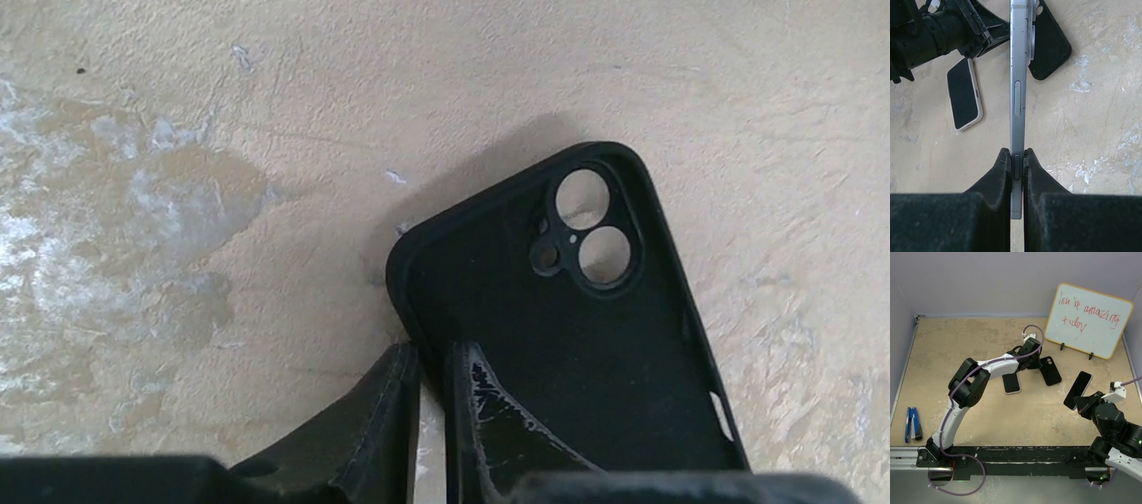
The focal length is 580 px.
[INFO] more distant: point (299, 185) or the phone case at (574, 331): the phone case at (574, 331)
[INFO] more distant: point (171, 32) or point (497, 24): point (497, 24)
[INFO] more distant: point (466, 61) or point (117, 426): point (466, 61)
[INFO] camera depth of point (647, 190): 16.8cm
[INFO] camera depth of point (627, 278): 17.1cm
